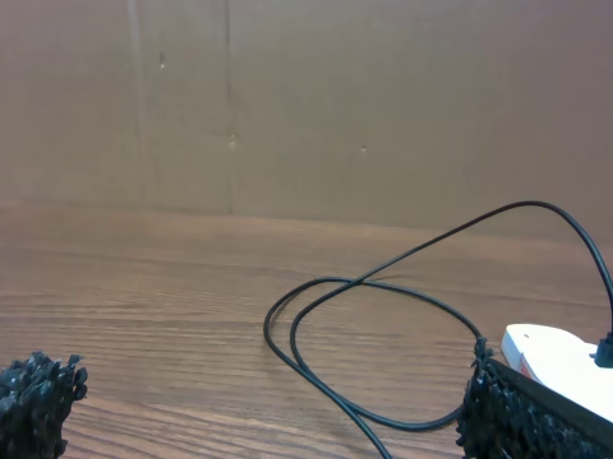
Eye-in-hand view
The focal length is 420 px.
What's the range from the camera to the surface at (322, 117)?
roughly 0.575 meters
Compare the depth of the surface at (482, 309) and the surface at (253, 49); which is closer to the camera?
the surface at (482, 309)
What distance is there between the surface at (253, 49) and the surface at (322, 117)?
roughly 0.130 meters
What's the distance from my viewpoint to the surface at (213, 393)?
roughly 0.323 meters
